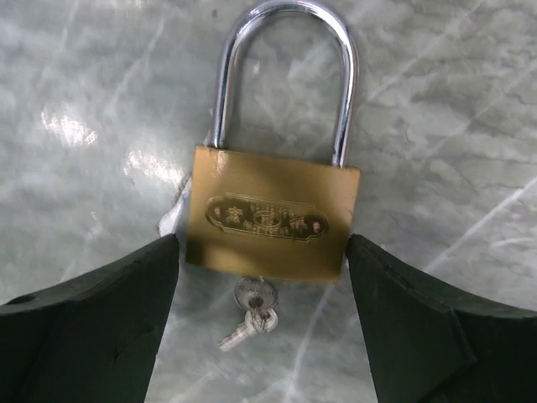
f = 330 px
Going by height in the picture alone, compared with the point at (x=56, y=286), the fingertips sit higher.
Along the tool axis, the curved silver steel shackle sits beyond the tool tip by 55mm.
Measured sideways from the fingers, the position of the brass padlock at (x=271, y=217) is 4mm right.
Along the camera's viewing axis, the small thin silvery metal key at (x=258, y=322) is 162mm out.
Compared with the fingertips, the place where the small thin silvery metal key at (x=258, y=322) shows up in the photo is lower.
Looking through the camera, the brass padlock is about 132mm away.
